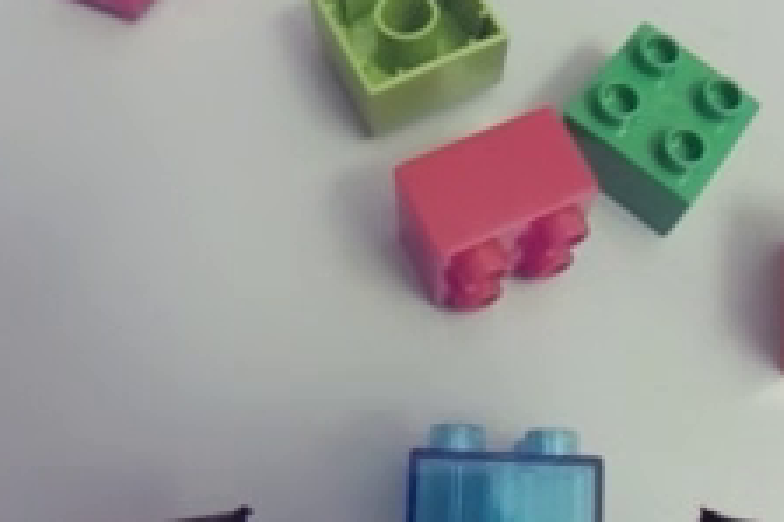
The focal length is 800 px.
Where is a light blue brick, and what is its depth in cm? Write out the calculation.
Position in the image: (512, 506)
Edge pixels: (408, 496), (604, 503)
Apparent size = √((604 − 408)² + (503 − 496)²) = 196 px
Real size ≈ 3.1 cm
Depth = focal length × real size / apparent size = 800 × 3.1 / 196 = 12.7 cm
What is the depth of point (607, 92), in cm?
15.6
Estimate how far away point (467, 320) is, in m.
0.162
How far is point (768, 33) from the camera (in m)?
0.186
